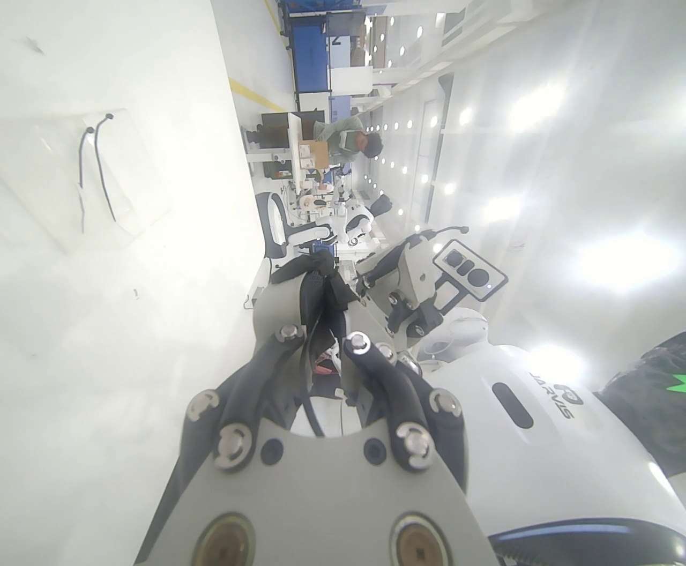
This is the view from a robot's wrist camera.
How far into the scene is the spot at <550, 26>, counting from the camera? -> 3.303 meters
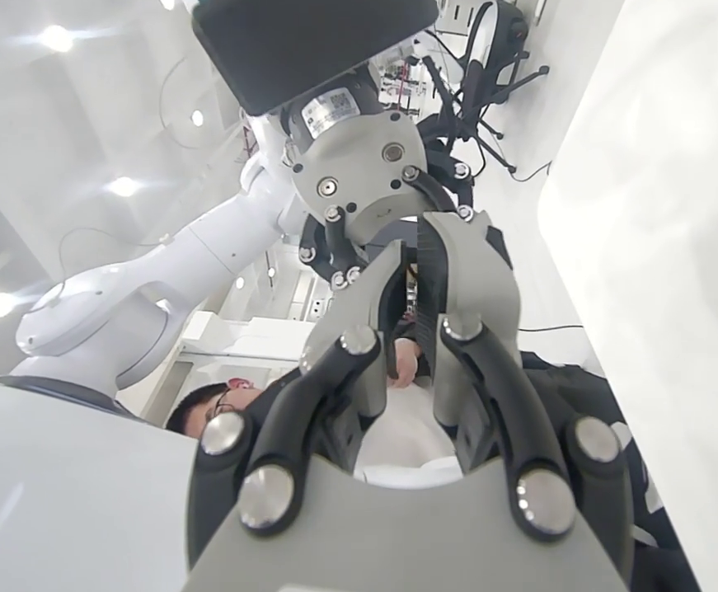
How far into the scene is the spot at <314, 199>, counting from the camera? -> 0.187 meters
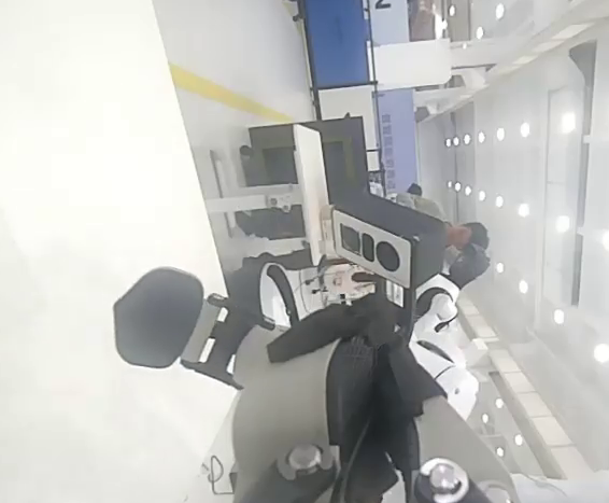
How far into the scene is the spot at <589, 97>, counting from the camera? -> 5.688 meters
